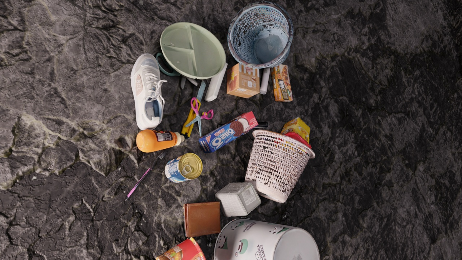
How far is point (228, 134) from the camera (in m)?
1.086
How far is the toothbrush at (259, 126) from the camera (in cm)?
119.2
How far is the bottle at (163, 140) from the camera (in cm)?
99.0
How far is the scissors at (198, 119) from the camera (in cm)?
108.7
